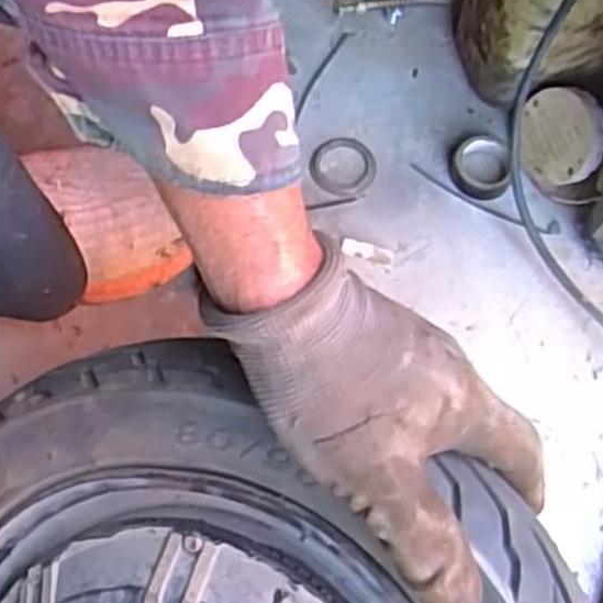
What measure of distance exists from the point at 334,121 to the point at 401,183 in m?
0.073

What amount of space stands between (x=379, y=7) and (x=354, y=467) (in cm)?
47.0

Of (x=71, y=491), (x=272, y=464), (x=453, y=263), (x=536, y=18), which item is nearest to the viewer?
(x=272, y=464)

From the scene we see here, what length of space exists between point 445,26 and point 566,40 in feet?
0.429

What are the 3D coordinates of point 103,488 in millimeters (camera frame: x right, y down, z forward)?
(-89, 84, 372)

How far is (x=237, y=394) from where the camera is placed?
33.9cm

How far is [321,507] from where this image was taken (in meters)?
0.335

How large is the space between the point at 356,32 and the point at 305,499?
0.447 metres

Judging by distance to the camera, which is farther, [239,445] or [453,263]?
[453,263]

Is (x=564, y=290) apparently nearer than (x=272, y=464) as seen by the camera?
No

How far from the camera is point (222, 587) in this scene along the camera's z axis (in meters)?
0.339

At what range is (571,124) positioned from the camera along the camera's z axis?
1.908 feet

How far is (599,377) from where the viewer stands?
0.574 m

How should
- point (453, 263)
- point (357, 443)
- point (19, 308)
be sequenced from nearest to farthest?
point (357, 443)
point (19, 308)
point (453, 263)

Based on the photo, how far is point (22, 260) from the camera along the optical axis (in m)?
0.442

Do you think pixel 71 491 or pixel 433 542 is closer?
pixel 433 542

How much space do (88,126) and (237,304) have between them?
86mm

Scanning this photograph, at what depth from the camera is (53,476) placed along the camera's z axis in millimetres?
372

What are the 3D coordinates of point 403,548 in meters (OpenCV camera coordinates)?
(0.036, 0.087, 0.296)

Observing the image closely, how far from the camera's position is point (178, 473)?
1.162 ft

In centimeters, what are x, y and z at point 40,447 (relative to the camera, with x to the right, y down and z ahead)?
(-11.7, 6.5, 36.9)

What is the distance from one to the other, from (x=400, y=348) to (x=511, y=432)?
0.213 ft

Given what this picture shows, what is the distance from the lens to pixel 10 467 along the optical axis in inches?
14.76
